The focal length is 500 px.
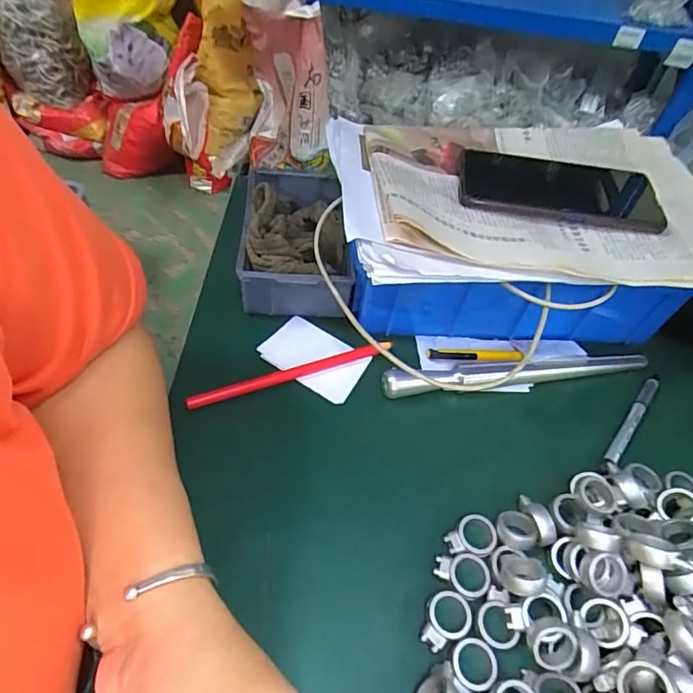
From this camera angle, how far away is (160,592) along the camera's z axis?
207mm

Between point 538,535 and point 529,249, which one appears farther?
point 529,249

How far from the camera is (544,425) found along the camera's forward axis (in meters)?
0.395

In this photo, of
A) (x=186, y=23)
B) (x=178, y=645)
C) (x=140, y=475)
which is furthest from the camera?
(x=186, y=23)

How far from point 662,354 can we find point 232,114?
5.731ft

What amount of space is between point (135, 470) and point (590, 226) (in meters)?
0.361

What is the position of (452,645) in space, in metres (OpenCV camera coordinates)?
(0.061, 0.172, 0.287)

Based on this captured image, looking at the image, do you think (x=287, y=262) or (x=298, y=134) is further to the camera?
(x=298, y=134)

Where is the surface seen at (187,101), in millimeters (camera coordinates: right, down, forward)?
(-550, -849, 1719)

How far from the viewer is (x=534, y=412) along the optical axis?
1.314 ft

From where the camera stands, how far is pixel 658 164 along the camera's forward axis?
1.419 feet

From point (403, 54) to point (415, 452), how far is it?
6.042ft

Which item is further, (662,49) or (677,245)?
(662,49)

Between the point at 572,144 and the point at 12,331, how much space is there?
0.456 meters

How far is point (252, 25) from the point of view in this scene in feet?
5.350

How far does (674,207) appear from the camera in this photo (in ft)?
1.306

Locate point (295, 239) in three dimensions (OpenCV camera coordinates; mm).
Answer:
(-43, -90, 417)

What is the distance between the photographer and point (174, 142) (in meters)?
1.723

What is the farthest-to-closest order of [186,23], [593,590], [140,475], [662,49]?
1. [186,23]
2. [662,49]
3. [593,590]
4. [140,475]

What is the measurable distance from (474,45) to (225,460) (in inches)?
68.51

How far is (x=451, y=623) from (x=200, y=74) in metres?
2.009

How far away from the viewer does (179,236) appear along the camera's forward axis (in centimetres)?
170.7

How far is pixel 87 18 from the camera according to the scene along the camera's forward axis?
1.910 m
